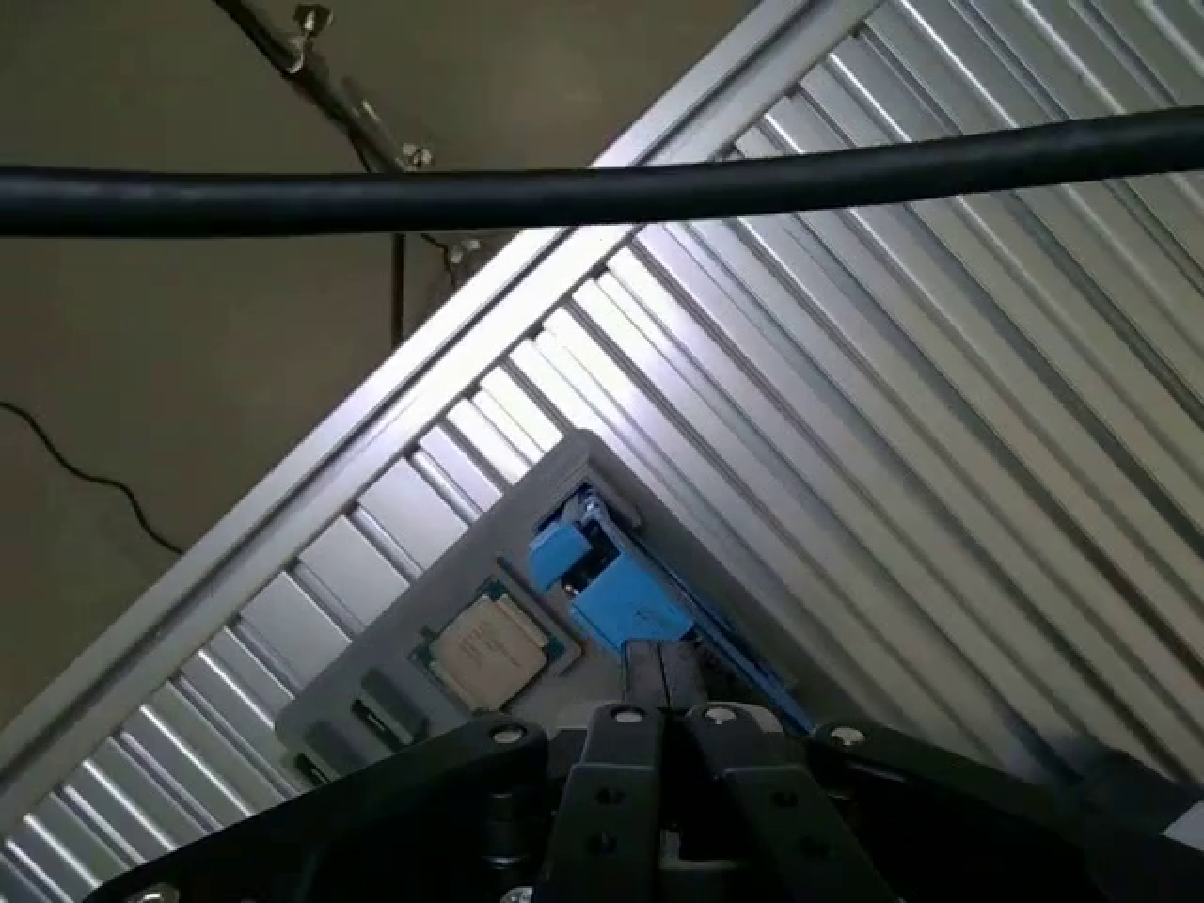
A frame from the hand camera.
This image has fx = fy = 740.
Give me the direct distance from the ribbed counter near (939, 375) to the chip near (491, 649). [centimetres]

24

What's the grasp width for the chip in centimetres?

5

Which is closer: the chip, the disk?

disk

